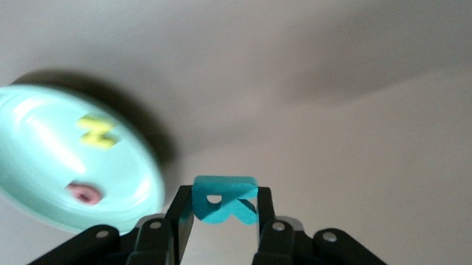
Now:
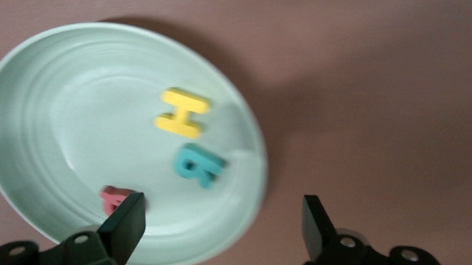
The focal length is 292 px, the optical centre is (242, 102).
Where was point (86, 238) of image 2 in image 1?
on the gripper
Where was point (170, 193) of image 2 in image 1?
[113, 185]
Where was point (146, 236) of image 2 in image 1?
[108, 214]
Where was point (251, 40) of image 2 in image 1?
[127, 76]
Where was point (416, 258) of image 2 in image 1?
on the gripper
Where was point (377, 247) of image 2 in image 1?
[281, 214]
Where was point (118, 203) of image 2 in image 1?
[80, 194]
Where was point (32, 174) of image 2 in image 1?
[18, 179]
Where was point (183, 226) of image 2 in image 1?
[130, 206]
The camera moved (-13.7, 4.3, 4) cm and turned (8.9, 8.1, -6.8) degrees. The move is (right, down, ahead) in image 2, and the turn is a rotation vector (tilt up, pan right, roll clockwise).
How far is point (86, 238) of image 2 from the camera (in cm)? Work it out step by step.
In image 1: it moves with the camera, so can't triangulate
Estimated depth ≈ 10.7 cm
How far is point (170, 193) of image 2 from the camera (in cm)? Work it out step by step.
In image 1: (113, 185)
Lens distortion: small
Corrected for the turn = (113, 185) rotated by (-8.9, -8.1, 6.8) degrees = (37, 225)
Parallax in x = 37 - 170 = -133 px
Pixels from centre = 37 - 242 = -205 px
Depth = (focal length * move right - pixels from centre * move ahead) / parallax = (292 * (-13.7) - (-205) * 4) / (-133) = (-4000.4 - (-820)) / (-133) = -3180.4 / (-133) = 23.9 cm
